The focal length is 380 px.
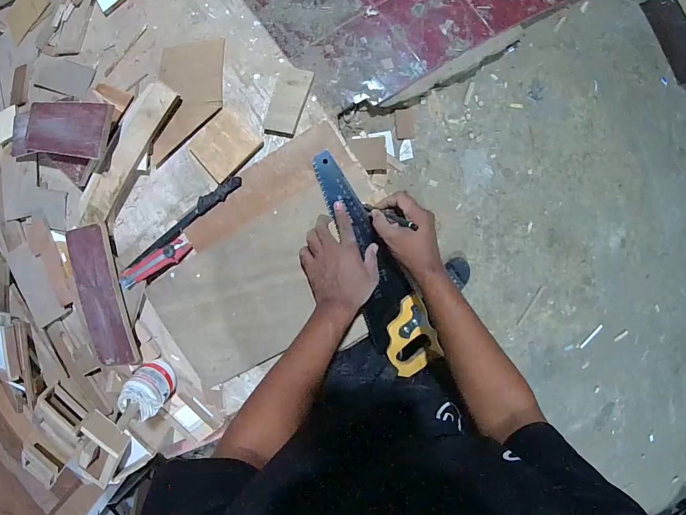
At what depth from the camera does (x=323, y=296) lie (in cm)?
54.3

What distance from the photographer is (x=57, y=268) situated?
0.623 m

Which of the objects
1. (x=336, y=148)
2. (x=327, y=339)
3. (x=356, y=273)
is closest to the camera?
(x=327, y=339)

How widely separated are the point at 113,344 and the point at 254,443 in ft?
1.367

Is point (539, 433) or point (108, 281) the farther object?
point (108, 281)

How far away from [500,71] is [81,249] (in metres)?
1.406

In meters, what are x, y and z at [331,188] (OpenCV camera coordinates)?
(-0.018, -0.110, 0.594)

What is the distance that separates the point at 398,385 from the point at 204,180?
1.522 feet

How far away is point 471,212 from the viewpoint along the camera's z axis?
52.51 inches

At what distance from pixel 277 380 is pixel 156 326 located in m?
0.357

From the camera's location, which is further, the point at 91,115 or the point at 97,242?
the point at 97,242

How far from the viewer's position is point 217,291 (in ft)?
2.066

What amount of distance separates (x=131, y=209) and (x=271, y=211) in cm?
28.2

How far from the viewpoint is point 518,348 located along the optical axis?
1.465 m

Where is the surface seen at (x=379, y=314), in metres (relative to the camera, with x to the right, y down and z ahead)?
(0.063, 0.098, 0.638)

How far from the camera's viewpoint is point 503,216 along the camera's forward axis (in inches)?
52.68

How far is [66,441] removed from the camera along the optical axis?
0.627m

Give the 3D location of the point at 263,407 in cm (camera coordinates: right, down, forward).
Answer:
(-9.5, 17.9, 42.0)

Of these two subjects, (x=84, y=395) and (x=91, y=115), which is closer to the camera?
(x=91, y=115)

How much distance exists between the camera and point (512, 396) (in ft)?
1.336

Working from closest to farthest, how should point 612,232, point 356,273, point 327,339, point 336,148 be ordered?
point 327,339, point 356,273, point 336,148, point 612,232

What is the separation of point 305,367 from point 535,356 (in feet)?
4.563

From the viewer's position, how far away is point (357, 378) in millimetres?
568
